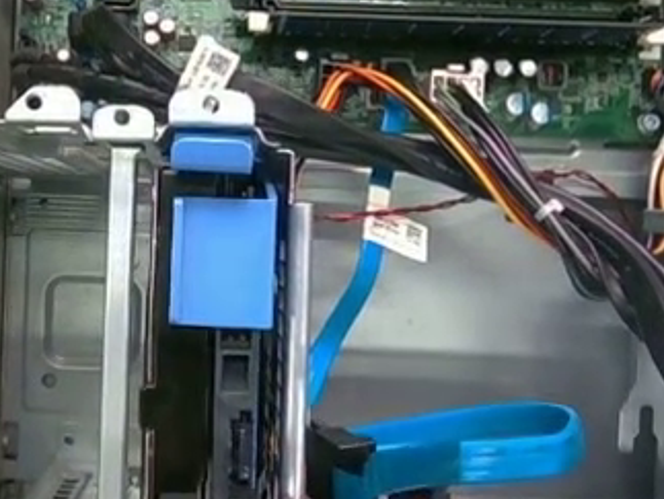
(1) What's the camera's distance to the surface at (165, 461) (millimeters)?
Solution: About 169 millimeters
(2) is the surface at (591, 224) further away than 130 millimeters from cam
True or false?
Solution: True
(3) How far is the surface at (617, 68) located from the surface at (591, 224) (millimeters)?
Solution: About 90 millimeters
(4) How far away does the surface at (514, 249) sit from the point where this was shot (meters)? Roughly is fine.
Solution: About 0.34 meters
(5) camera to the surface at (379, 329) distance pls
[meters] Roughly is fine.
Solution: About 0.33 meters
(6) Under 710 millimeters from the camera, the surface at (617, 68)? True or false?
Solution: True
